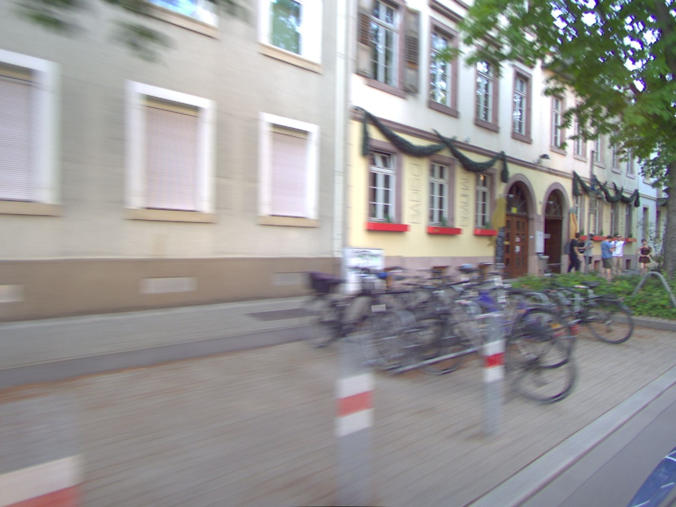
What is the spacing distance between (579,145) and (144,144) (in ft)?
63.8

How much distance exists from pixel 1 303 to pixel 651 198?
104 feet

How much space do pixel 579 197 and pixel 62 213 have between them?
20.7 meters

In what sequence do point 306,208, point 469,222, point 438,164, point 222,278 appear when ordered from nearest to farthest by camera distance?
1. point 222,278
2. point 306,208
3. point 438,164
4. point 469,222

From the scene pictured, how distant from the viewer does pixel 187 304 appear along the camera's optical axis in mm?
7819

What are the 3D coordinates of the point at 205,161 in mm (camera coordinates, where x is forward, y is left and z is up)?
(8023, 2539, 1689)

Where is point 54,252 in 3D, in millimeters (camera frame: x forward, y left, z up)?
(6554, 4407, 18)

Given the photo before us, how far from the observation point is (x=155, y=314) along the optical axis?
6.91m

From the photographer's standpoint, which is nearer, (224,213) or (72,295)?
(72,295)

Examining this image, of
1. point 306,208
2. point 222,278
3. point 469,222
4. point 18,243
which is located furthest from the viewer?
point 469,222

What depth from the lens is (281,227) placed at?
9154 mm

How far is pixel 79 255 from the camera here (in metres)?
6.76

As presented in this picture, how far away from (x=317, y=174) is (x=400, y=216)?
302 centimetres

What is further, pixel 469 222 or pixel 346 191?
pixel 469 222

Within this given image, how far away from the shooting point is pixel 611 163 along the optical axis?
2138 cm

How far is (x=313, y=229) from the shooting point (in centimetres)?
969

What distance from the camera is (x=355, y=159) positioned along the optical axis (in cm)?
1044

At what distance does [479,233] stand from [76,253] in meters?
11.5

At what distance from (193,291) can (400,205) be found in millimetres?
6087

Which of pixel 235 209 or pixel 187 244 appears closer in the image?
pixel 187 244

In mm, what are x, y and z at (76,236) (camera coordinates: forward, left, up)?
(6725, 4176, 265)

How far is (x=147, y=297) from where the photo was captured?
739cm

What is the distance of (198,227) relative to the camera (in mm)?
7969
